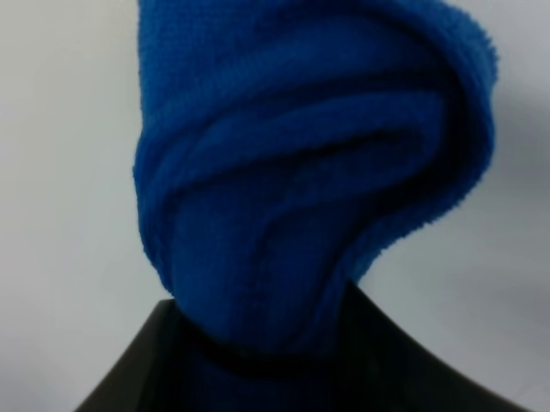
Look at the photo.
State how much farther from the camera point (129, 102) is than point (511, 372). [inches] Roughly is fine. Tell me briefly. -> Around 4 inches, I think.
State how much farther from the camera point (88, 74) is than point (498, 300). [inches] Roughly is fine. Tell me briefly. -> Around 4 inches, I think.
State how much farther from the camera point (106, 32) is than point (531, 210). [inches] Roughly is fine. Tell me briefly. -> Around 4 inches, I think.
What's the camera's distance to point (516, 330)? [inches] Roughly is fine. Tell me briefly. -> Approximately 7 inches.
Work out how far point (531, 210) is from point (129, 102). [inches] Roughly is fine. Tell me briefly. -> Roughly 8 inches.
